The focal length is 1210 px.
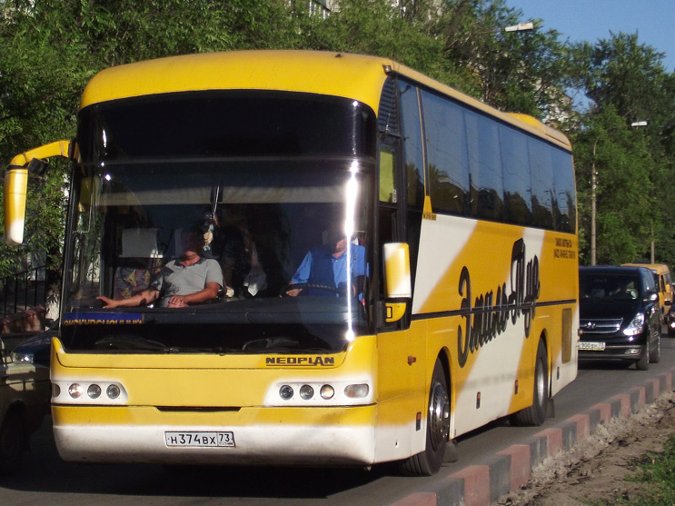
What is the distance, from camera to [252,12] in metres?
20.2

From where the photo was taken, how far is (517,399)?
522 inches

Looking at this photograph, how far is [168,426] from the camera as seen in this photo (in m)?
8.39

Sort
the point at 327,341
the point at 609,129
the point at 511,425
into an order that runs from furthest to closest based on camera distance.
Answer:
the point at 609,129 → the point at 511,425 → the point at 327,341

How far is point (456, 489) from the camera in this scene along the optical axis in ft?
26.5

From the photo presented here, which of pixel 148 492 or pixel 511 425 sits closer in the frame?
pixel 148 492

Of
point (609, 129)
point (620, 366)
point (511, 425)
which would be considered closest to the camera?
point (511, 425)

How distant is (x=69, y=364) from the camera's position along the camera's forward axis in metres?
8.58

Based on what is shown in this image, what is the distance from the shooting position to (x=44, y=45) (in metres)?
14.2

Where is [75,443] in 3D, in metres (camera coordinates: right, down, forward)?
(-1.85, 1.35, 8.57)

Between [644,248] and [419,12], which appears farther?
[644,248]

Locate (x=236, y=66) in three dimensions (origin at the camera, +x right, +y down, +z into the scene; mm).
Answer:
(-760, -1404, 9058)

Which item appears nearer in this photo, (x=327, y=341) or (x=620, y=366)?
(x=327, y=341)

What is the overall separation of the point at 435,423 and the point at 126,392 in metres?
2.76

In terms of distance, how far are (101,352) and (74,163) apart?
1469 millimetres

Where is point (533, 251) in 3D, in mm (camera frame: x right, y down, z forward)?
(2291, -22, 14130)

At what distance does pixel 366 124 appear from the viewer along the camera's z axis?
868cm

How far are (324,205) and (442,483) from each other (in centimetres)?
206

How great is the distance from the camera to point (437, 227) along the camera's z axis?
10.1 m

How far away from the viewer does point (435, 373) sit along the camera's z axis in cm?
1006

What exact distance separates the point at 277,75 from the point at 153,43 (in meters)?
8.87

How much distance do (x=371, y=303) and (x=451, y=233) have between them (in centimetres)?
231

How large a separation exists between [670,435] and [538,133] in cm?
422
